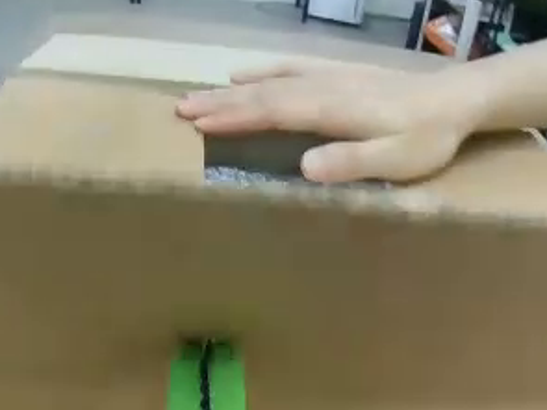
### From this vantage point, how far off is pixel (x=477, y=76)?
0.39 metres

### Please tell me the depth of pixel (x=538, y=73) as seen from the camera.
0.39 metres

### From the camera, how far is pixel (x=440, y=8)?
3.36 metres

